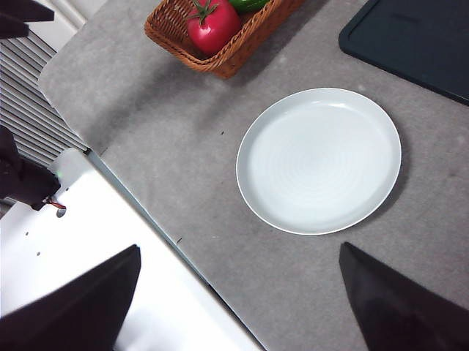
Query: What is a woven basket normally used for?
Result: It is normally used for holding, storing or carrying items.
Query: Edge to edge, how wide is the pale grey plate at (320, 160)? Reply in plain English.
Result: The estimated width of the pale grey plate at (320, 160) is 18.5 centimetres.
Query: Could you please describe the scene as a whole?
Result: A grey, stone-like surface holds an empty white plate, a brown woven basket containing a red tomato and something green, and a dark, flat object at the upper right. Dark, blurred parts that appear to belong to a gripper are visible at the left and bottom edges. A smooth white area lies at the lower left.
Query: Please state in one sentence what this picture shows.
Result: The picture shows a round white plate on a grey surface, with a basket of produce and part of a dark, flat object near the top edge.
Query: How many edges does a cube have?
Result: A cube has twelve edges.
Query: Estimate the camera's range to the pale grey plate at (320, 160). Reply in plain English.
Result: The range from the camera to the pale grey plate at (320, 160) is 38.8 centimetres.
